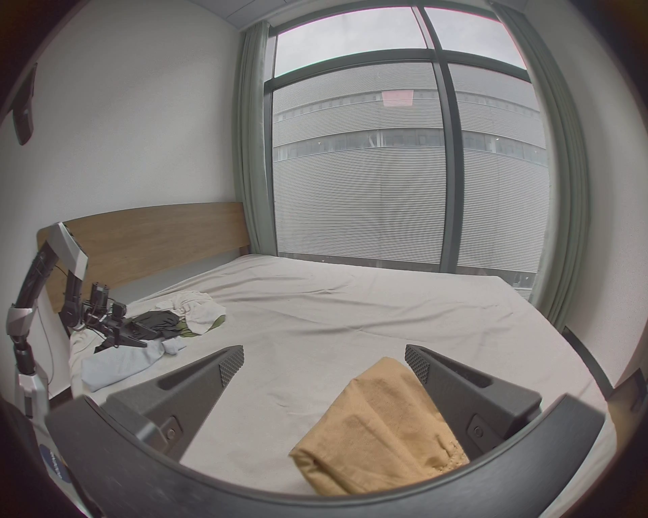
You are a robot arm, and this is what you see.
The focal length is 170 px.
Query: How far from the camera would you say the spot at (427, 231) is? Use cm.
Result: Around 109.8 cm.
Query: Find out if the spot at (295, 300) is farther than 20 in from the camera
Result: Yes
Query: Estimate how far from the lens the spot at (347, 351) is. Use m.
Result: Its depth is about 0.445 m.
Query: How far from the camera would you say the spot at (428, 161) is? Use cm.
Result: 97.9 cm.
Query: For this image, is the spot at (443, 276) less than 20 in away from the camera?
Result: No
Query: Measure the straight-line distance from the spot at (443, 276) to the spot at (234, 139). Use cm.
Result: 194.6 cm or so.
